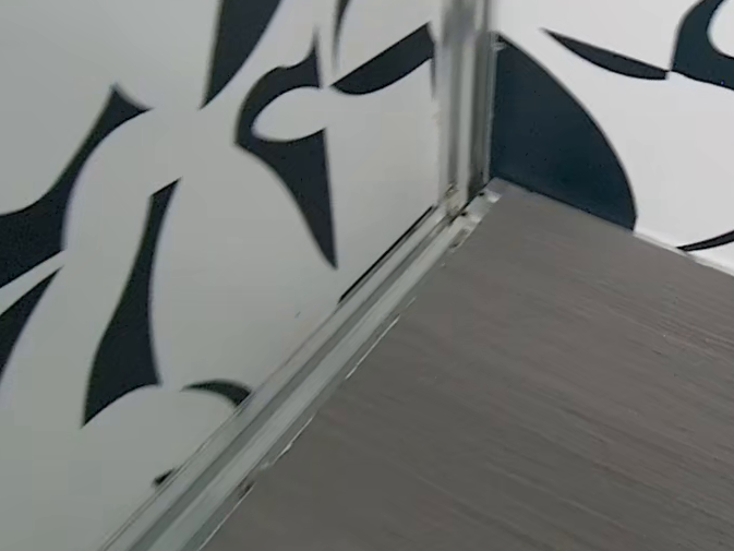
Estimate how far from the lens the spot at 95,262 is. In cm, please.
37.7cm
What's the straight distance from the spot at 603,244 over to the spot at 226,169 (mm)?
277mm
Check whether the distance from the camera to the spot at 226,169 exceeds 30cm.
yes
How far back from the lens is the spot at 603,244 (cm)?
54.1cm
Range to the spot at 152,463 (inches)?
18.1in
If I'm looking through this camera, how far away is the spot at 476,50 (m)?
0.530m
